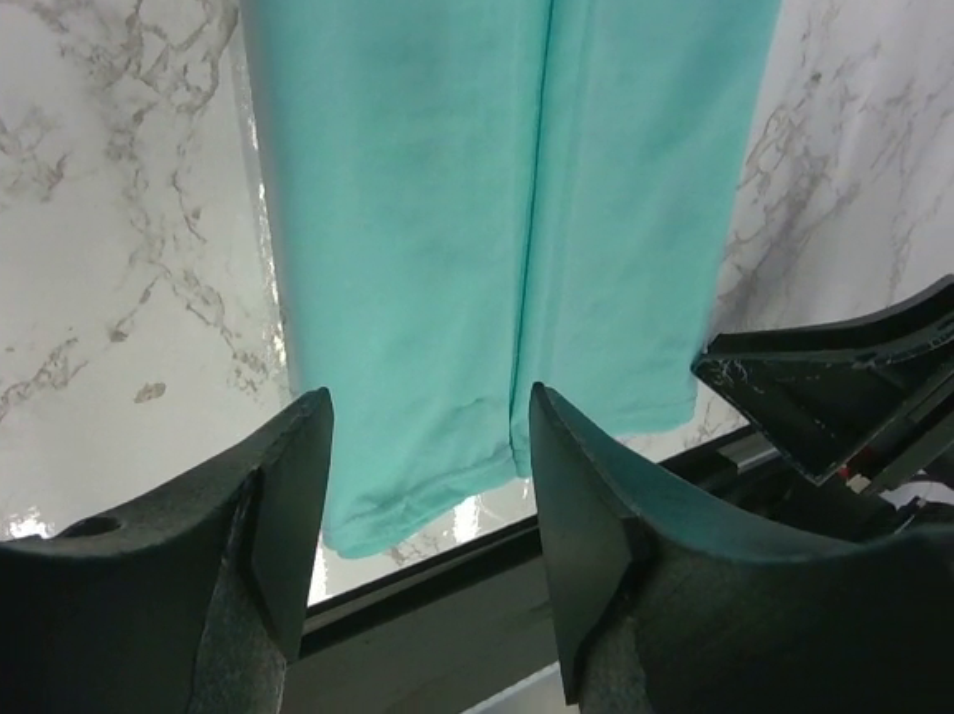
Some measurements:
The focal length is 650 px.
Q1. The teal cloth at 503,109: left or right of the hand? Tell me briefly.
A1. Going by the photo, right.

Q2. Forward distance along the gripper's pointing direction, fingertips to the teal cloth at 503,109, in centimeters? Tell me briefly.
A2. 13.6cm along the approach axis.

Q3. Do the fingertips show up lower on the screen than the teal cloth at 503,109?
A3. Yes.

